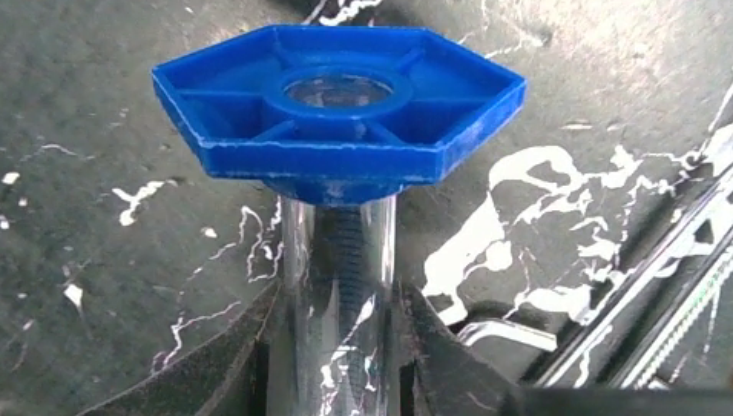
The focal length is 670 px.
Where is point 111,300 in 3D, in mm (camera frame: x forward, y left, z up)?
(178, 68, -25)

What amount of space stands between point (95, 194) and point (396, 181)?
4.01 inches

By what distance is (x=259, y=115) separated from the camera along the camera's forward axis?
0.349 feet

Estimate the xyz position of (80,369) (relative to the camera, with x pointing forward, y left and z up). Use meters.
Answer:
(0.188, 0.081, -0.046)

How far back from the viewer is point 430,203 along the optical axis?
16.4 cm

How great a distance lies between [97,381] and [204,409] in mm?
130

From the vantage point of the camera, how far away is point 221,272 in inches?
6.84

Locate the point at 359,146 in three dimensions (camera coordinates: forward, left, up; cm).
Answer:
(9.2, 0.1, 0.8)

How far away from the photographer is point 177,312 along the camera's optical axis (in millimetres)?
179

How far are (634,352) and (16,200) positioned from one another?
16.6 cm

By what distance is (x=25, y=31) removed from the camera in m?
0.15

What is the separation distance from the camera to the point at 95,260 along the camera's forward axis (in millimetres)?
174

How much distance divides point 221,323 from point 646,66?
0.12m

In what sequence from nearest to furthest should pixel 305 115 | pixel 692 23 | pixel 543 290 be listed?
pixel 305 115, pixel 692 23, pixel 543 290

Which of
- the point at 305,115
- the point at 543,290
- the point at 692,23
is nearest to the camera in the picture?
the point at 305,115

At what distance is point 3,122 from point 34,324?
57 mm

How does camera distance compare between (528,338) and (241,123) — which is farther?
(528,338)

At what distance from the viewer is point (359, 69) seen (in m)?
0.11

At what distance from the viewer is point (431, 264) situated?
6.73 inches

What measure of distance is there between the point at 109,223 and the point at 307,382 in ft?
0.24

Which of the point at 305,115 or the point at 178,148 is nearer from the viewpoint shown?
the point at 305,115

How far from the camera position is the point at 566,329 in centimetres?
17.7
